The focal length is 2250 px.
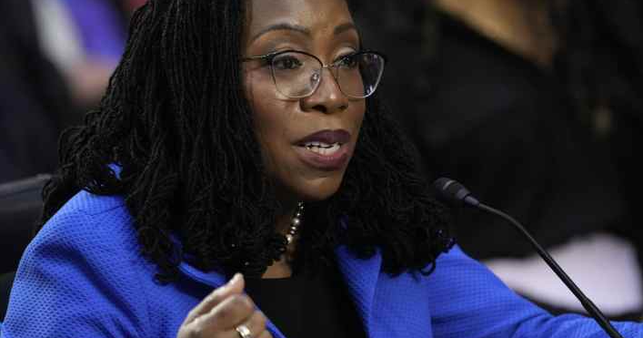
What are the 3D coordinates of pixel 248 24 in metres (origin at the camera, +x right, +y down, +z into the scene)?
(-0.09, -0.17, 2.65)

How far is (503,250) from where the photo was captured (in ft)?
16.0

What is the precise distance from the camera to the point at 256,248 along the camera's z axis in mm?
2631

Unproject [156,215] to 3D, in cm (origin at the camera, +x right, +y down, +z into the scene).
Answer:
(-19, 5, 257)

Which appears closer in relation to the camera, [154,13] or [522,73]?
[154,13]

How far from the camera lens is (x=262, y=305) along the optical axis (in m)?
2.78

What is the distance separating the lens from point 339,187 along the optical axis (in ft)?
9.81

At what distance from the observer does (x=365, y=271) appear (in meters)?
2.93

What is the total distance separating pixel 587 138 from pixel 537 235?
30 centimetres

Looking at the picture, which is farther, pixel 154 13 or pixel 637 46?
pixel 637 46

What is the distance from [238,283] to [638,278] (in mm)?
2838

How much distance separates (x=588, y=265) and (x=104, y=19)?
3.17 m

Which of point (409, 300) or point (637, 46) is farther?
point (637, 46)

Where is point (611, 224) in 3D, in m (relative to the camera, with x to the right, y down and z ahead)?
(0.65, 0.12, 5.02)

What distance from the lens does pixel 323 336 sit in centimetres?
288

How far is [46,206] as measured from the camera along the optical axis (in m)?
2.77

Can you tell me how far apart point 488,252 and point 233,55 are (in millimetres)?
2338

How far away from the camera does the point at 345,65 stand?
2.75 m

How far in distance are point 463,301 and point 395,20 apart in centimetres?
206

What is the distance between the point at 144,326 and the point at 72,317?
102 mm

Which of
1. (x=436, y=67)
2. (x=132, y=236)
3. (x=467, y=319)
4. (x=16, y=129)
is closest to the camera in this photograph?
(x=132, y=236)

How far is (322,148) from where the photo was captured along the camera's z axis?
8.83 ft

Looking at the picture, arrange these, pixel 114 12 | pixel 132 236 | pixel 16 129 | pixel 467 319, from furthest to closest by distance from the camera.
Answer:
pixel 114 12, pixel 16 129, pixel 467 319, pixel 132 236
